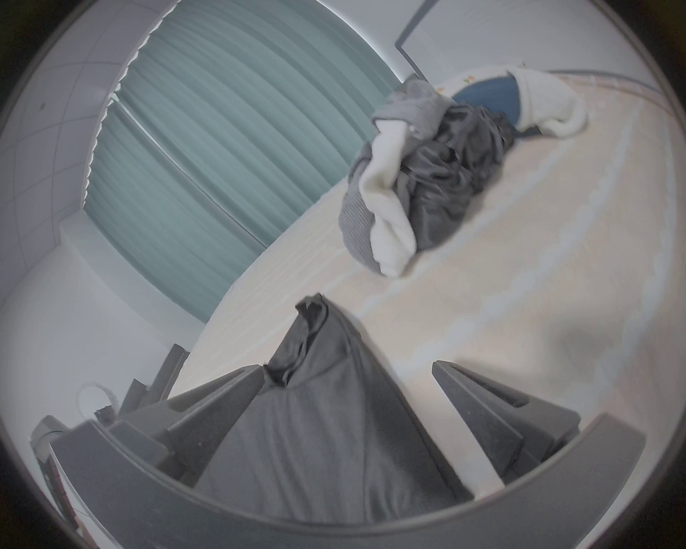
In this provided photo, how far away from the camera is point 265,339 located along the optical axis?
305 millimetres

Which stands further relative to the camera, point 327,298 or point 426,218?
point 327,298

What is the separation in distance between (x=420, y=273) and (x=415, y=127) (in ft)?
0.46

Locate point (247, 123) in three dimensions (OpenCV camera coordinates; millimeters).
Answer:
(-699, -1112, 1031)

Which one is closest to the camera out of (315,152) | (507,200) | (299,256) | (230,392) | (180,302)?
(230,392)

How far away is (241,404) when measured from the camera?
6.7 cm

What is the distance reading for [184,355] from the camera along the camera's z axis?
66.69 inches

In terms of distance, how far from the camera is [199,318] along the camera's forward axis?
215.2cm

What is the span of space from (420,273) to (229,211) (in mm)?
1705

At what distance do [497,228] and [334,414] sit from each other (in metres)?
0.21

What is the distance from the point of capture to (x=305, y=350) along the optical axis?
0.20 metres

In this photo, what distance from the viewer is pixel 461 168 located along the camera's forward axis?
0.15 m

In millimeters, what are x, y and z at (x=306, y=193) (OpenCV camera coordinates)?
(-281, -639, 1375)

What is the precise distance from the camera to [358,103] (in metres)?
1.03

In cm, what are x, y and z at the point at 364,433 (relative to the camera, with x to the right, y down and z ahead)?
(1.4, 10.0, 9.5)

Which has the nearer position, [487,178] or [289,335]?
[487,178]

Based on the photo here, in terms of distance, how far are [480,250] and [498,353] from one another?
90mm

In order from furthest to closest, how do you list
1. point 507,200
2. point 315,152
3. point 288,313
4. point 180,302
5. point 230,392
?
point 180,302
point 315,152
point 288,313
point 507,200
point 230,392

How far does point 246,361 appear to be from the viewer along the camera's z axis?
0.30m

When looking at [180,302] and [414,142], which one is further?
[180,302]

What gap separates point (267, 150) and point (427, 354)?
1.57 metres

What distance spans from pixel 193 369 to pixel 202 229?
54.87 inches

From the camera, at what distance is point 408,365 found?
12.1cm
